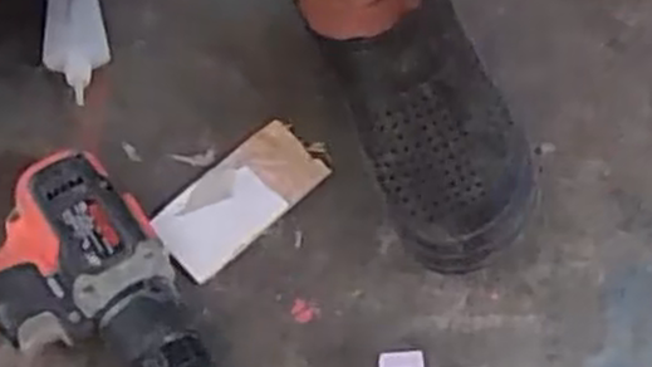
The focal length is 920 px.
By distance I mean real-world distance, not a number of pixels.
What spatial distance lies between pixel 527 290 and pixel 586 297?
0.123ft

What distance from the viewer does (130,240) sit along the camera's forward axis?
53.7cm

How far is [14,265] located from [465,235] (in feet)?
0.86

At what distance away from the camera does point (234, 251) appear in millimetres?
589

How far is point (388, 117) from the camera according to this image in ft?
1.89

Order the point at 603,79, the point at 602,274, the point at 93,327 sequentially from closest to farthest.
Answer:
the point at 93,327 < the point at 602,274 < the point at 603,79

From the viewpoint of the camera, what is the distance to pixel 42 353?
559 mm

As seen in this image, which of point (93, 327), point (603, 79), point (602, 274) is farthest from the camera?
point (603, 79)

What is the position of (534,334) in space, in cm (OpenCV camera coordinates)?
(13.0, 9.4, 56.4)

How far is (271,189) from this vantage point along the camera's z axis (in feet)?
1.99

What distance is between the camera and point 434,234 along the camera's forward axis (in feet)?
1.78

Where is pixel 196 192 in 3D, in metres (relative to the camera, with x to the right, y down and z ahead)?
(-0.083, 0.007, 0.604)

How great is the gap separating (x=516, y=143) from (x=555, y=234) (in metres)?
0.07

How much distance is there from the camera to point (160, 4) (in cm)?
68.4

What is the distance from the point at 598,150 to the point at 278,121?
219mm

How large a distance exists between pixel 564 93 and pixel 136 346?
13.45 inches

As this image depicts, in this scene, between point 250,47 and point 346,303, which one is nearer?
point 346,303

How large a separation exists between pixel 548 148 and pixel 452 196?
3.96 inches

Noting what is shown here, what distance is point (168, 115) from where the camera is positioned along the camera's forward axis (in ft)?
2.09

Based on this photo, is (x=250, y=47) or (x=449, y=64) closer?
(x=449, y=64)

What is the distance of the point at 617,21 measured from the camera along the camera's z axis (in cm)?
66.7

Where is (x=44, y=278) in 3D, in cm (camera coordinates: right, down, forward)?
(-16.1, 5.5, 53.4)

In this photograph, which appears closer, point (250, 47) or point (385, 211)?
point (385, 211)
